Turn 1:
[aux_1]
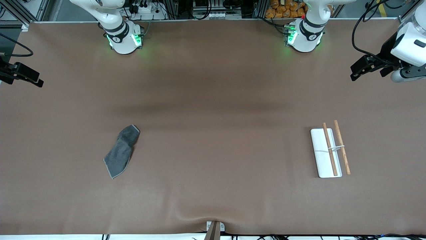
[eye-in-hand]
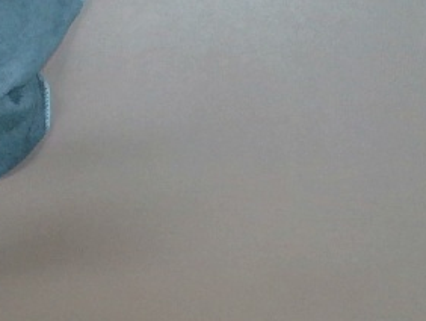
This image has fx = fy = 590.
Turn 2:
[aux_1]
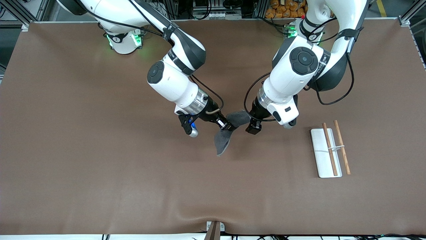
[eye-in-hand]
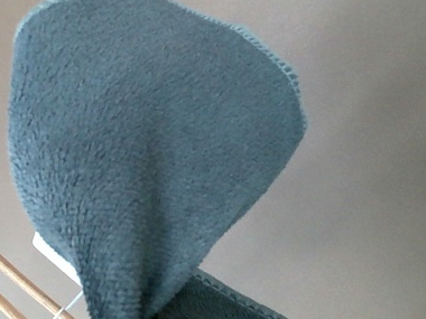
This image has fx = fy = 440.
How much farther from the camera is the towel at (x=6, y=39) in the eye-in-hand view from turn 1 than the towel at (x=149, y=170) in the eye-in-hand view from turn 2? 44.0cm
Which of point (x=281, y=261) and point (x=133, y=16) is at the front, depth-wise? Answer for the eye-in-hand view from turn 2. point (x=133, y=16)
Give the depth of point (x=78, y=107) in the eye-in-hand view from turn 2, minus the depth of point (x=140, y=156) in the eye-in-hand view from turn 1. -49.9cm
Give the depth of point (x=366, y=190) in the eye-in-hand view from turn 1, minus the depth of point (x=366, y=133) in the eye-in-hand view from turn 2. 29.7cm
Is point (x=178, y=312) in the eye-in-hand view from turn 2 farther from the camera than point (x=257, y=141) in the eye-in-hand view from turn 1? no
